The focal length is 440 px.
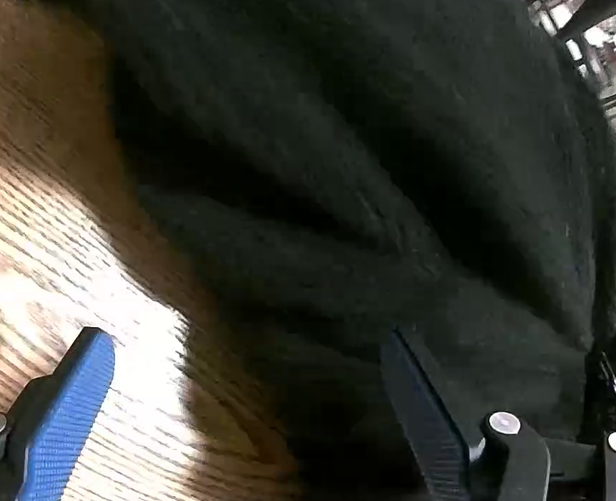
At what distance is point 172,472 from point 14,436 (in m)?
0.13

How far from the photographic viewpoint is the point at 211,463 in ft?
0.61

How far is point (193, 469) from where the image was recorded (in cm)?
18.1

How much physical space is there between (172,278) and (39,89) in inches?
4.22

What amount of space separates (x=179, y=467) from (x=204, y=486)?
0.02 m

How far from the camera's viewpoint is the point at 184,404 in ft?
0.60

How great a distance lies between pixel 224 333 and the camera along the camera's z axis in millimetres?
202

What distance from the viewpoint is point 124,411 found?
166 millimetres

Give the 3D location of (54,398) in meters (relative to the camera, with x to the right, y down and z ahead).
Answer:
(-0.049, 0.031, 0.073)

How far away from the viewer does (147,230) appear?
187mm

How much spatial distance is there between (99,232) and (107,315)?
0.04 m

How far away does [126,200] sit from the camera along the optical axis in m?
0.18

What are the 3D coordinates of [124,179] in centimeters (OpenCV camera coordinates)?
(-8.2, -3.1, 18.2)

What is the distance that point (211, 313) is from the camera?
0.657 ft

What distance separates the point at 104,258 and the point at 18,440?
0.12 m

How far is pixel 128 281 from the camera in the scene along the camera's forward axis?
0.583 feet

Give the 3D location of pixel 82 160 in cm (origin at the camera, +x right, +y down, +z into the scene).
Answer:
(-9.8, -3.9, 17.1)
